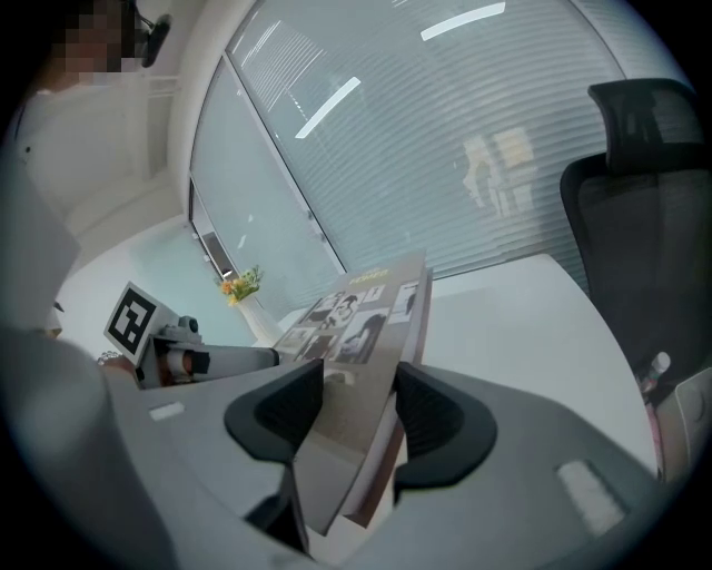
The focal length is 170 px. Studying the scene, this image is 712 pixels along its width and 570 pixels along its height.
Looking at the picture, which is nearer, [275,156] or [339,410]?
[339,410]

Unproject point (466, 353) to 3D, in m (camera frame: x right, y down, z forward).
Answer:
(0.176, 0.122, 0.232)

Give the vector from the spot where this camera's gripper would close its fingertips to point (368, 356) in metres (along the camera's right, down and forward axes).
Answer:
(0.014, -0.002, -0.003)

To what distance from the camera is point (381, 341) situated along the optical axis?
108 mm

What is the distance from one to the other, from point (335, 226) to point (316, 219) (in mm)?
83

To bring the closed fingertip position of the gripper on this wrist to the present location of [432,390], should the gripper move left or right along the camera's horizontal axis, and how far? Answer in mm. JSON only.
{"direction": "right", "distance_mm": 38}

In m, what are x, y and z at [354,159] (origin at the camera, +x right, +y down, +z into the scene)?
(-0.011, -0.355, 0.442)

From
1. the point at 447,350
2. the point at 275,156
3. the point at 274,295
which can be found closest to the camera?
the point at 447,350

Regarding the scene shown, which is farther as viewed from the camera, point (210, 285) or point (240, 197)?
point (210, 285)

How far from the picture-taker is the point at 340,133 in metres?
0.41

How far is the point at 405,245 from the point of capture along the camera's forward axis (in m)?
0.50

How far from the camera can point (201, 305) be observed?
1.64m

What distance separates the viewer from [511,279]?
0.29 m

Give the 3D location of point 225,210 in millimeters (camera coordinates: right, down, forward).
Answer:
(-906, -461, 927)

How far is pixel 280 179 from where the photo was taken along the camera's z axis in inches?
23.38

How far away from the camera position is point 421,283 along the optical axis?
140 mm

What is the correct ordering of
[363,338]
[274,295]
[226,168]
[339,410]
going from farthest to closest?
[274,295]
[226,168]
[363,338]
[339,410]

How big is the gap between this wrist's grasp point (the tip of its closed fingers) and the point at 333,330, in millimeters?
33

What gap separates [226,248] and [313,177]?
1152 millimetres

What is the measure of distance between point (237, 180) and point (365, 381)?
43.08 inches

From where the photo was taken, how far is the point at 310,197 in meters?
0.58

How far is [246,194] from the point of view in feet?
2.43

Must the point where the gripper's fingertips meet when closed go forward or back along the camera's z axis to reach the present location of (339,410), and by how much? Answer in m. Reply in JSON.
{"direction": "back", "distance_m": 0.024}

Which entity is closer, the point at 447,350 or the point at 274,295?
the point at 447,350

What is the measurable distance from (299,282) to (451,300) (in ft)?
2.38

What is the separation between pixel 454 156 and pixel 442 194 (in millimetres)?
100

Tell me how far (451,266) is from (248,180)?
0.96 m
